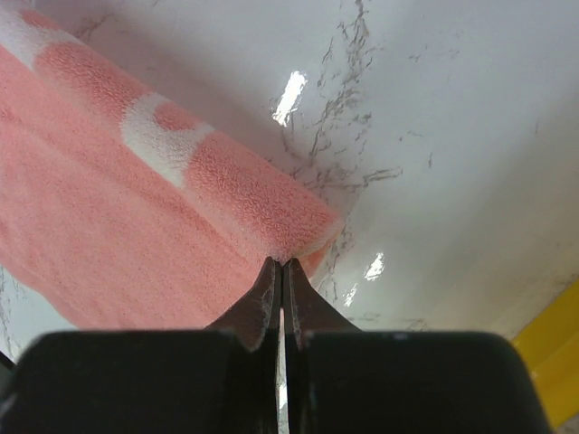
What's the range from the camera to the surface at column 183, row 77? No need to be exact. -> Around 8 inches
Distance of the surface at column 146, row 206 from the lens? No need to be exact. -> Around 9 inches
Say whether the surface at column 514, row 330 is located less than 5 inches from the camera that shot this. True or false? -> False
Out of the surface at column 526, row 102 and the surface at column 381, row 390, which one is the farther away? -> The surface at column 526, row 102
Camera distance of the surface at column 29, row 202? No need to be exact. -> Around 10 inches
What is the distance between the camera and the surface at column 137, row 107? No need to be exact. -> Around 6 inches
